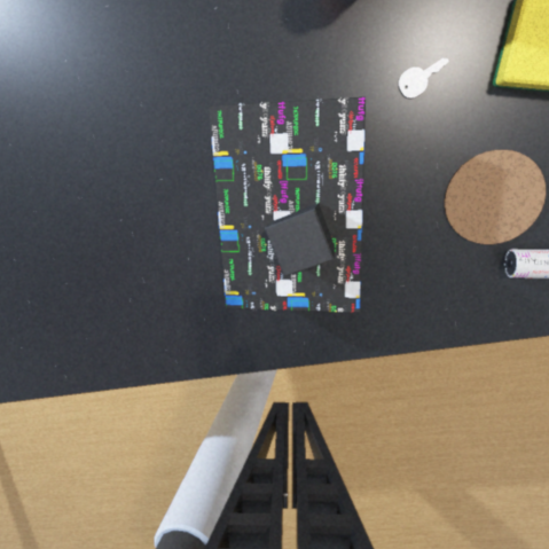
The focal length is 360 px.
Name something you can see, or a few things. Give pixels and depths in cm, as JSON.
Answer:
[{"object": "battery", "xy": [541, 264], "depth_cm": 31.4}, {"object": "box", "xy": [282, 181], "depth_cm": 28.9}, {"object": "coaster", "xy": [494, 196], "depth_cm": 32.4}, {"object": "key", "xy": [417, 79], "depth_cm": 30.9}, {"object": "block", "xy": [300, 240], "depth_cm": 26.1}]

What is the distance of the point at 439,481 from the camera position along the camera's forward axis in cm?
117.4

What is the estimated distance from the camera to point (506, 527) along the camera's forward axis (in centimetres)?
117.9

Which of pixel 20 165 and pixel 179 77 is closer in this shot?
pixel 179 77

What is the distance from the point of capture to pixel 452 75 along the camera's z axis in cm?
30.6

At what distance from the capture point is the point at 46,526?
5.268ft

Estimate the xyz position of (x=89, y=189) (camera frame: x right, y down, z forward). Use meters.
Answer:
(-0.200, -0.093, 0.403)

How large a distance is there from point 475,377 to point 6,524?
6.626ft

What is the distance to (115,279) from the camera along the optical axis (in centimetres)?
43.1

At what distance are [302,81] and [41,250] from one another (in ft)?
1.15

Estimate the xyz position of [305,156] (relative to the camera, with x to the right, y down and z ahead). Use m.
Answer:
(0.024, -0.092, 0.280)

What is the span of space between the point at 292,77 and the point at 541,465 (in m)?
1.34

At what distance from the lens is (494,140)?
314 mm

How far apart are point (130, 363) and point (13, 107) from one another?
311 mm

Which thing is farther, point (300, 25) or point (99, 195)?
point (99, 195)

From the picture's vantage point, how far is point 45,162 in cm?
40.3

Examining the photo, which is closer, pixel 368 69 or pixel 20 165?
pixel 368 69

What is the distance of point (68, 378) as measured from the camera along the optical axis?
0.49 metres
